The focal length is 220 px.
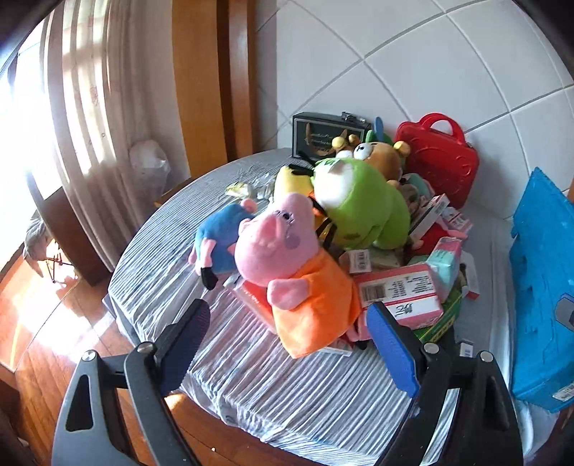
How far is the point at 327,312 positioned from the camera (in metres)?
0.23

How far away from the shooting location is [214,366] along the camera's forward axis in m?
0.28

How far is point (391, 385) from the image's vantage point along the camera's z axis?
252 millimetres

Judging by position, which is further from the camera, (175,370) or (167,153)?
(167,153)

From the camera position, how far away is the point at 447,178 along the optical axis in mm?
525

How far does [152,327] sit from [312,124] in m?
0.75

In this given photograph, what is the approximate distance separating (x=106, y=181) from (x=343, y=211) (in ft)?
4.73

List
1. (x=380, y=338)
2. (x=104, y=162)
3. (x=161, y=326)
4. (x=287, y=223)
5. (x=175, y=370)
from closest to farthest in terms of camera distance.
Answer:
(x=175, y=370) < (x=380, y=338) < (x=287, y=223) < (x=161, y=326) < (x=104, y=162)

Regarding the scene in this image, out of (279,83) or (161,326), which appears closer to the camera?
(161,326)

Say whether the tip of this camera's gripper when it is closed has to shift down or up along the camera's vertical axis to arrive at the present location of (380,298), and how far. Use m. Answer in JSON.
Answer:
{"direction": "down", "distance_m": 0.034}

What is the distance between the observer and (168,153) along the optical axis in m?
1.24

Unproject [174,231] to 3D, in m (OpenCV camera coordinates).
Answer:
(-0.282, -0.028, 0.503)

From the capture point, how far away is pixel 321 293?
9.17 inches

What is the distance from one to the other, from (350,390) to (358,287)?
0.15 metres

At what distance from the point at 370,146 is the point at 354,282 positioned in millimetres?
304

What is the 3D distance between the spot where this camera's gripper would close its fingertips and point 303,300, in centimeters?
10.4

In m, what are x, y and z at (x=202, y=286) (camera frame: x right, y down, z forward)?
(-0.157, 0.081, 0.386)

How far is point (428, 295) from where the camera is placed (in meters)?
0.23

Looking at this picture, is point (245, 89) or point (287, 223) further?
point (245, 89)

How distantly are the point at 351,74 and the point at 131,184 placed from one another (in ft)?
4.48

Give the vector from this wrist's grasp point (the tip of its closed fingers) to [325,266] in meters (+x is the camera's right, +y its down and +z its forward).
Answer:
(0.045, -0.008, 0.118)

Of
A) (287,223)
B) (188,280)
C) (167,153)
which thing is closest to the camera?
(287,223)

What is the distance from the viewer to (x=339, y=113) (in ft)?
2.37

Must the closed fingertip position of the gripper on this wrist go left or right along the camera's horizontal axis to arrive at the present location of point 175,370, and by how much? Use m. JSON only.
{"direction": "left", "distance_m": 0.045}

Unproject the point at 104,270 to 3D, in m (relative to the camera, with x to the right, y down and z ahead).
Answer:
(-1.375, 0.205, 1.235)

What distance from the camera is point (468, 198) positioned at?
646mm

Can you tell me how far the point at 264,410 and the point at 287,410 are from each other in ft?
0.10
